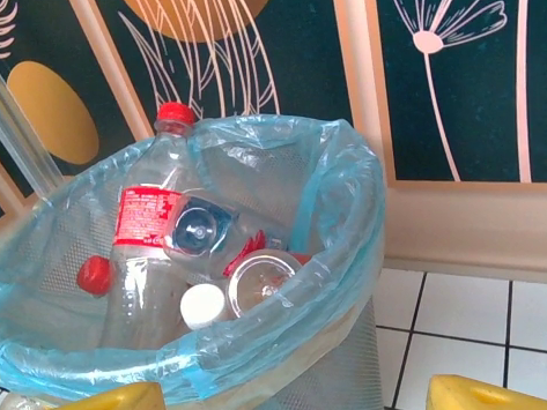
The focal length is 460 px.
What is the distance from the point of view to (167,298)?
331 mm

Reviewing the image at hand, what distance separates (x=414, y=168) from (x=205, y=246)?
32.9 cm

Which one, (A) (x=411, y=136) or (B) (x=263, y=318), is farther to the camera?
(A) (x=411, y=136)

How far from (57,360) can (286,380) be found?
11.3 cm

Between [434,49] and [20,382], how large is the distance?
444 mm

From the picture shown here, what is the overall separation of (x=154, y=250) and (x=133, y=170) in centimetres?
9.1

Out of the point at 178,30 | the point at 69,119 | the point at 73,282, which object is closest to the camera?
the point at 73,282

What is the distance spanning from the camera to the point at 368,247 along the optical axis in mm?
246

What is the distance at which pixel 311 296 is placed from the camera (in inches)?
8.35

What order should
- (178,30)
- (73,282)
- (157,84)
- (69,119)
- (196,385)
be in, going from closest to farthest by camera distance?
(196,385)
(73,282)
(178,30)
(157,84)
(69,119)

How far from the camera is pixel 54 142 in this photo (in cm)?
79.6

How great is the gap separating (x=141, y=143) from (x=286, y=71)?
8.39 inches

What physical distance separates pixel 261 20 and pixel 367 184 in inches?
12.69

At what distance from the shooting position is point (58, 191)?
36.9 centimetres

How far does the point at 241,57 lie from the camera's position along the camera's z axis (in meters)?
0.55

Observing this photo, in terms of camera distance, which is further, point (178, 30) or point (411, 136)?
point (178, 30)

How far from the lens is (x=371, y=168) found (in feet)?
0.92

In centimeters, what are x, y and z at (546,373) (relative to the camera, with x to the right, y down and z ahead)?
(26.8, 16.5, 42.9)

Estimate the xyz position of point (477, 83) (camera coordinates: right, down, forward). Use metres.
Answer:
(0.205, -0.122, 0.462)

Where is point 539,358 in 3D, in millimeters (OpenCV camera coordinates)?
(270, 156, 445)

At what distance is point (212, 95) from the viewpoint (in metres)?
0.60

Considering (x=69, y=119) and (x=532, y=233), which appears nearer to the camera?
(x=532, y=233)

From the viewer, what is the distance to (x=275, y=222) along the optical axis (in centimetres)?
38.1
